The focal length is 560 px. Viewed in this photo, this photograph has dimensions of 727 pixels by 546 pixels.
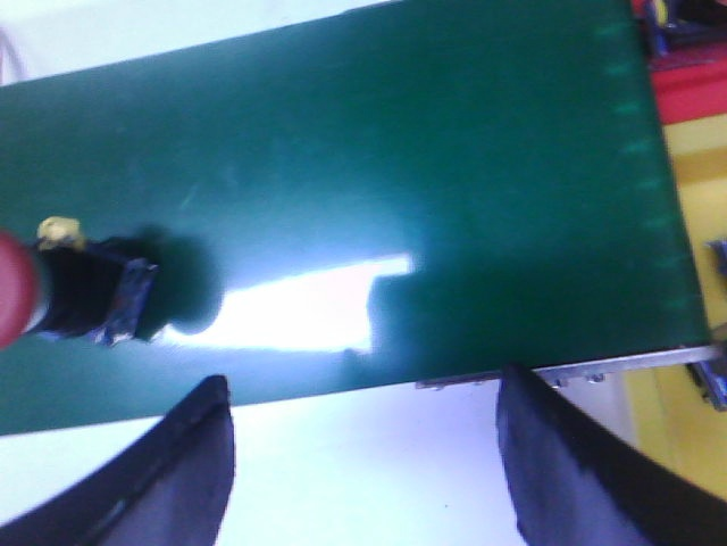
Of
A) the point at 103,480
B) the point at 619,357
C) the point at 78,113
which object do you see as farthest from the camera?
the point at 78,113

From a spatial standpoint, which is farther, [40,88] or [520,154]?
[40,88]

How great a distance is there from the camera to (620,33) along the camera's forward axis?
0.213 meters

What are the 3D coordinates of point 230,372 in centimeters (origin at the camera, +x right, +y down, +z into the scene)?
(-5.1, 4.4, 22.0)

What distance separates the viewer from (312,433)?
28.8 cm

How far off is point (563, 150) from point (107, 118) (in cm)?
18.2

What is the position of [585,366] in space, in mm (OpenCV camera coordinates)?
(83, 39, 206)

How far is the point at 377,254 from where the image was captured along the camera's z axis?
217 mm

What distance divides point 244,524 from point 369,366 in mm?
135

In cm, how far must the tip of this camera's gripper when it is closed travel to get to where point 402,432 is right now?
17.6

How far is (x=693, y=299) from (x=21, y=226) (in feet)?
0.862

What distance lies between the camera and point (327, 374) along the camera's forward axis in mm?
216

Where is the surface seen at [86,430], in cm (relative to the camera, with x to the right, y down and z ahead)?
(-14.4, 9.0, 29.9)

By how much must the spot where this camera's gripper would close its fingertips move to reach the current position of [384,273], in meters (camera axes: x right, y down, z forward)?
(0.006, -0.027, 0.099)

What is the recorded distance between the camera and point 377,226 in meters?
0.217

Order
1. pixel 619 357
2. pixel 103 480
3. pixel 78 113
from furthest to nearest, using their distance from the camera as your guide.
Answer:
pixel 78 113, pixel 619 357, pixel 103 480

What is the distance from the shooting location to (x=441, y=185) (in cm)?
21.6

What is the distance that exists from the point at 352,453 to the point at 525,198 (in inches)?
6.13

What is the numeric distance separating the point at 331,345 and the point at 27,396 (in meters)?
0.125

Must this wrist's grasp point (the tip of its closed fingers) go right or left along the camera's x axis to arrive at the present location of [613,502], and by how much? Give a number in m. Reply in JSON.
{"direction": "right", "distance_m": 0.027}

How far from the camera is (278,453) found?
0.289 metres

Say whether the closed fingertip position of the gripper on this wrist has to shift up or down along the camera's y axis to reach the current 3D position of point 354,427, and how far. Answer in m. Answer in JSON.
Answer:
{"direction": "down", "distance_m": 0.053}

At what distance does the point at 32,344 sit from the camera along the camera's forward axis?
22.8cm

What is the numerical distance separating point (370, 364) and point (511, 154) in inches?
3.80

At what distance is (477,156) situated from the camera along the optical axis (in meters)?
0.215

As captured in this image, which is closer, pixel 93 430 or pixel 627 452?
pixel 627 452
